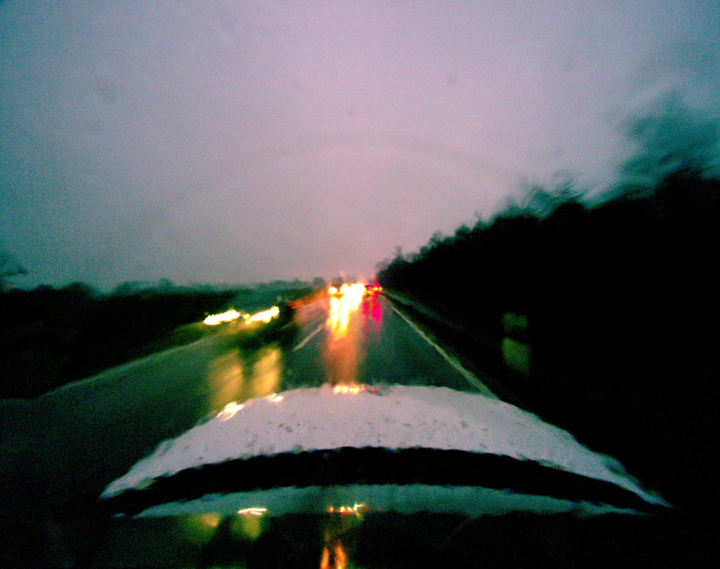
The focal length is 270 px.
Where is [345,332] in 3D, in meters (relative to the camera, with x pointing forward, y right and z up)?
(8.56, -0.62, -1.54)

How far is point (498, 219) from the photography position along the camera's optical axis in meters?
15.2

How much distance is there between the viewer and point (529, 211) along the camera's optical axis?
1263 cm

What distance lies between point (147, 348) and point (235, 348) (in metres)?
2.26

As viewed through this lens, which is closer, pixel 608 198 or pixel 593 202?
pixel 608 198

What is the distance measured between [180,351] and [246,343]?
72.0 inches

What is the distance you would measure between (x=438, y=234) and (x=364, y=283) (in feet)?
44.3

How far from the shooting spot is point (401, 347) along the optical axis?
6.48 m

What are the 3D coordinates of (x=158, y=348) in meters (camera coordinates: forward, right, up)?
(7.64, -5.85, -1.84)

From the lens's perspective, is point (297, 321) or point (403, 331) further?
point (297, 321)

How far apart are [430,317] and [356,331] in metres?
4.63

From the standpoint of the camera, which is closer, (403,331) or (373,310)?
(403,331)

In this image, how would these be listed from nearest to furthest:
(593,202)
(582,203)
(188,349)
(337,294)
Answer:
(188,349) < (593,202) < (582,203) < (337,294)

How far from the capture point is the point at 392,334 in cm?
808

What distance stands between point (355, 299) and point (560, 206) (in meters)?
16.9

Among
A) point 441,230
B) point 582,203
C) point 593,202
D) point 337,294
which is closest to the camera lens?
point 593,202

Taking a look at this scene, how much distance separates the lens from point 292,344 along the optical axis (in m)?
6.92

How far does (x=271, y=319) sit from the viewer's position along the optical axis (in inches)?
358

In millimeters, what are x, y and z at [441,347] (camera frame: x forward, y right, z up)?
(6616, 1869, -1556)

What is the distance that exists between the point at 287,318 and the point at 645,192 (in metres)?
12.8

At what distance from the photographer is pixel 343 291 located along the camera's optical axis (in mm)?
37619

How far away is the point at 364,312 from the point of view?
24.8 metres

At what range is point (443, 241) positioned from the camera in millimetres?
31637
